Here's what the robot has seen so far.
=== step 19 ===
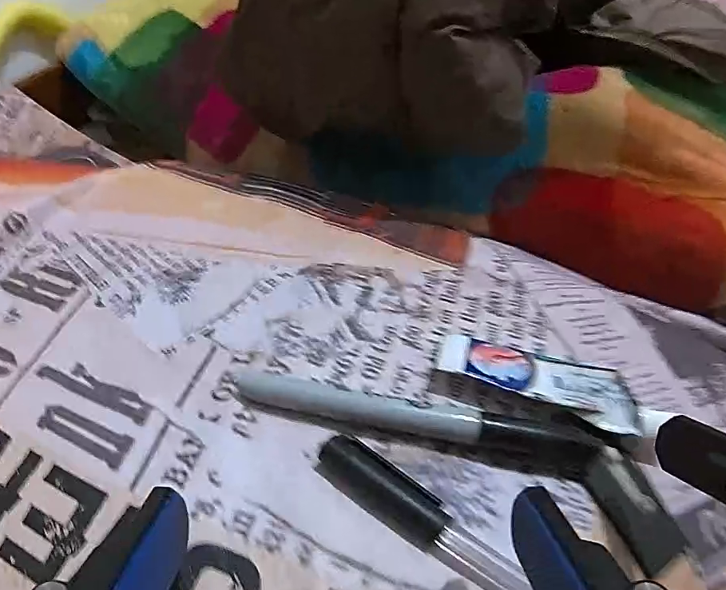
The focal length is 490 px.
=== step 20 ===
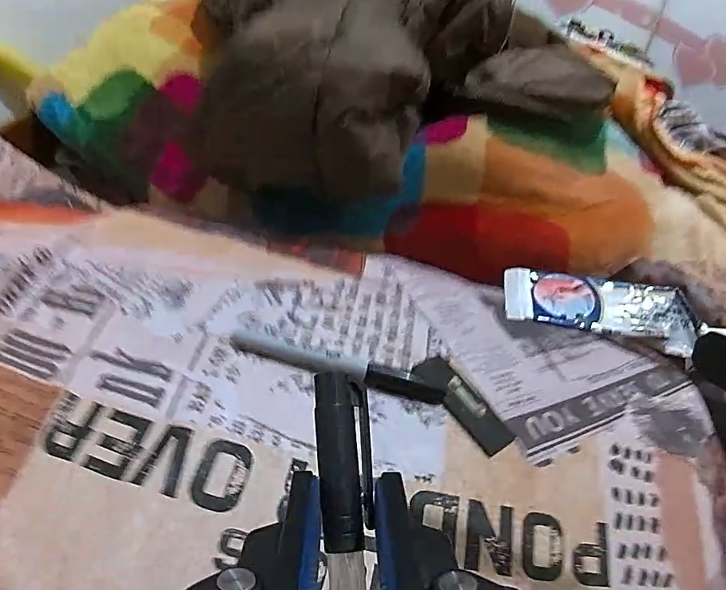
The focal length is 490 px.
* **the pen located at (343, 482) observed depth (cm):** 11.6
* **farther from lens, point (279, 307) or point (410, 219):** point (410, 219)
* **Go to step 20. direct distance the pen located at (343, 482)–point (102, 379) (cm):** 20.7
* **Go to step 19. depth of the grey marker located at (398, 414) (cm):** 16.1
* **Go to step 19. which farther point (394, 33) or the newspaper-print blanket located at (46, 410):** point (394, 33)
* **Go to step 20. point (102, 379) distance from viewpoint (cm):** 25.9
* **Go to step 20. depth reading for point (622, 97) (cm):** 59.1
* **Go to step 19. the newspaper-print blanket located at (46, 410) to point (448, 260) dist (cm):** 19.2
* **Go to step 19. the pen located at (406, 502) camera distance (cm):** 14.3
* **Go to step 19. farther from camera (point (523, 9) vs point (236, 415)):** point (523, 9)
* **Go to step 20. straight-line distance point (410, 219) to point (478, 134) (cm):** 10.6
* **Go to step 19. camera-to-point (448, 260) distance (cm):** 23.8
